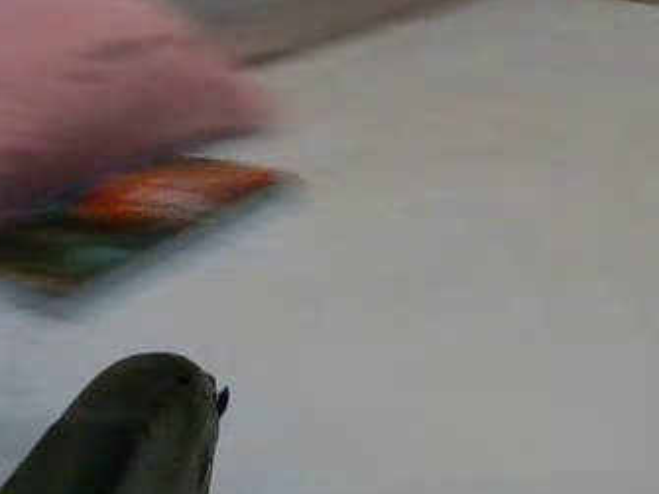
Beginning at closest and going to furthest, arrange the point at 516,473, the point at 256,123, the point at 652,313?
1. the point at 516,473
2. the point at 652,313
3. the point at 256,123

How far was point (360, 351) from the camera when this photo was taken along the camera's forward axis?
43.6 cm

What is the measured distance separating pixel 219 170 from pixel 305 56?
393 millimetres

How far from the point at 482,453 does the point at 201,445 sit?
270 millimetres

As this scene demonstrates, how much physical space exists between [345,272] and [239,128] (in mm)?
271

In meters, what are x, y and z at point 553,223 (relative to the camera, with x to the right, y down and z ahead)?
(0.152, -0.016, 0.533)

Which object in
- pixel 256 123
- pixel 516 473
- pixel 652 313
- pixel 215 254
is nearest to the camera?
pixel 516 473

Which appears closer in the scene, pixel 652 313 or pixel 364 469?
pixel 364 469

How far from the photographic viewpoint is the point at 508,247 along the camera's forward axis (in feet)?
1.680

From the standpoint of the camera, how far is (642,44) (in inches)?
34.53

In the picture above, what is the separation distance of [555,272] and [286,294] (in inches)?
6.56

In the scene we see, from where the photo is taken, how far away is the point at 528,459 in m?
0.333

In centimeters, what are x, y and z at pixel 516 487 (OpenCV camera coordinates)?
(7.7, 10.0, 32.0)

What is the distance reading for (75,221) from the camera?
1.958 feet

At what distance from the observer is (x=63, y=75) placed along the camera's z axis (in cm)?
63.5

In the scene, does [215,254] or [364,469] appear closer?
[364,469]

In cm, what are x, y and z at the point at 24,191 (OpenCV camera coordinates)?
(-21.6, -3.8, 60.5)

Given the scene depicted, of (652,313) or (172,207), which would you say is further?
(172,207)

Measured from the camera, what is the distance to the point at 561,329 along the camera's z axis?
0.420 meters

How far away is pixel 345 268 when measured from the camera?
52.2cm

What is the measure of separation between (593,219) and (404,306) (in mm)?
155

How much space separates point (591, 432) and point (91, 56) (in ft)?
1.609

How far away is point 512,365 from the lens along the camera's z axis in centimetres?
39.9
